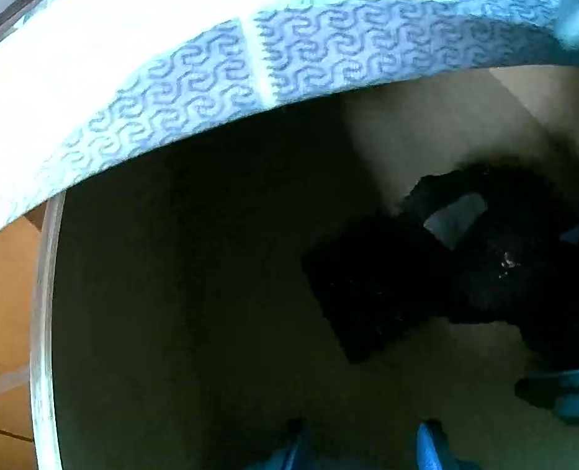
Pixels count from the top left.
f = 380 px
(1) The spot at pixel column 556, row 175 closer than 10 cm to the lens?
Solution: No.
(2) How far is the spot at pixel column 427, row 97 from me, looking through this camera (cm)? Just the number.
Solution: 26.1
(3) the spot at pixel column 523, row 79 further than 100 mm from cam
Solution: Yes.
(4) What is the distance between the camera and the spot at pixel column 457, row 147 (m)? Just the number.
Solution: 0.229
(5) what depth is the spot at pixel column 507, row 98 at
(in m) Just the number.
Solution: 0.250
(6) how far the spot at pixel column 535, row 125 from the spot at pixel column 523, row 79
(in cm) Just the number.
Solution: 4.0
